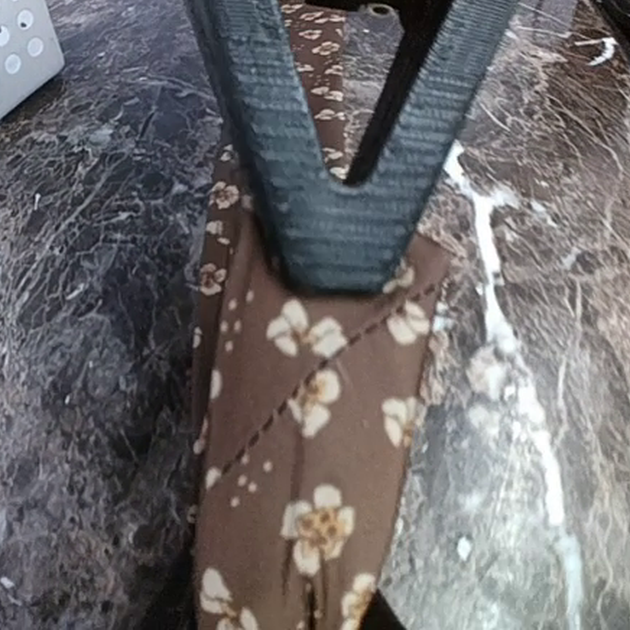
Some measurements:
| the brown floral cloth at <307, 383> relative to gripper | right 0 centimetres, then up 5 centimetres, then back 1 centimetre |
